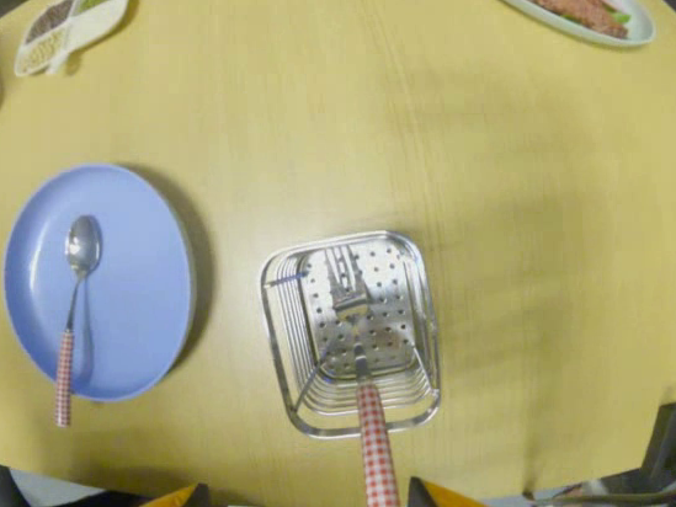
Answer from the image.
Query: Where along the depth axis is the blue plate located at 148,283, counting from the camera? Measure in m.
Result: 0.285
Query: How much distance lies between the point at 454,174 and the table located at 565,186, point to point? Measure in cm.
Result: 8.6
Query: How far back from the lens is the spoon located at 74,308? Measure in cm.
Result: 28.9
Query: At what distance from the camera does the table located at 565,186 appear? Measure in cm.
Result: 26.5
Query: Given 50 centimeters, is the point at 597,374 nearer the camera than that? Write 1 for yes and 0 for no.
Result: 1
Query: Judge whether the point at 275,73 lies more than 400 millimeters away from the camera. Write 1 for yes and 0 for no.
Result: 0
